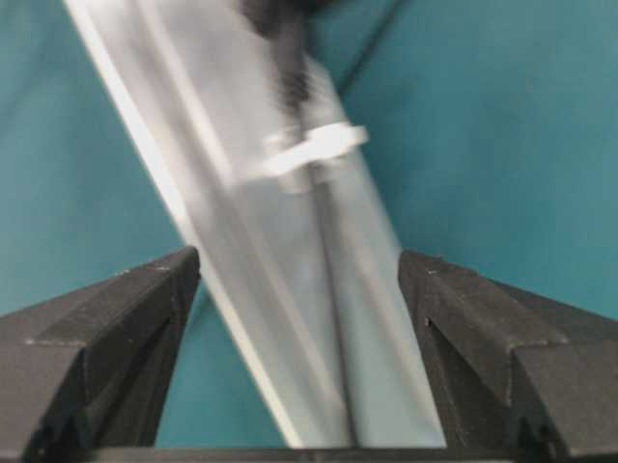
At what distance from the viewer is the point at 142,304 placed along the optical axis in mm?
106

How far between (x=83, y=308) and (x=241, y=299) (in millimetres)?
110

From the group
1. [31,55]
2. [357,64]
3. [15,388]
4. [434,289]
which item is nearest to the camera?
[15,388]

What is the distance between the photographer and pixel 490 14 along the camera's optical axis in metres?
0.248

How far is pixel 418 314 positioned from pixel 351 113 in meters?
0.118

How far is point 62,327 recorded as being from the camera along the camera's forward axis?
89 millimetres

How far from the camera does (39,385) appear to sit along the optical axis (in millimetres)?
74

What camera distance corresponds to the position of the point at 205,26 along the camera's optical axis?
194 mm

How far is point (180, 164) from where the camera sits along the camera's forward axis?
19.7 centimetres

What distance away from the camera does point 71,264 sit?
201 mm

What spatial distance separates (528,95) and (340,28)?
8.6cm

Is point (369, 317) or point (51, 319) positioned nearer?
point (51, 319)

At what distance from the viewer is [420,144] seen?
244mm

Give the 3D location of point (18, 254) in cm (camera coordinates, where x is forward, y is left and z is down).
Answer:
(19.9, 9.7, 0.6)

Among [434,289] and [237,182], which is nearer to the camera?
[434,289]

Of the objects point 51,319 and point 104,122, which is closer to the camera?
point 51,319

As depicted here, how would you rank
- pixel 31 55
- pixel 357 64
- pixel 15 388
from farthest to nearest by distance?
pixel 357 64 → pixel 31 55 → pixel 15 388

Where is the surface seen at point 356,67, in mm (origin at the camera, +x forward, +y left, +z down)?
(235, -16, -65)

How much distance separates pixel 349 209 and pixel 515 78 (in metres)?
0.095

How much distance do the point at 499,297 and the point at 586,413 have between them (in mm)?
36

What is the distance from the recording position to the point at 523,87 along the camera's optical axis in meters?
0.256

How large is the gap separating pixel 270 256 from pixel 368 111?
0.071 metres

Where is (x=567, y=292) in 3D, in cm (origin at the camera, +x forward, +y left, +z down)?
(26.0, -10.7, 2.4)
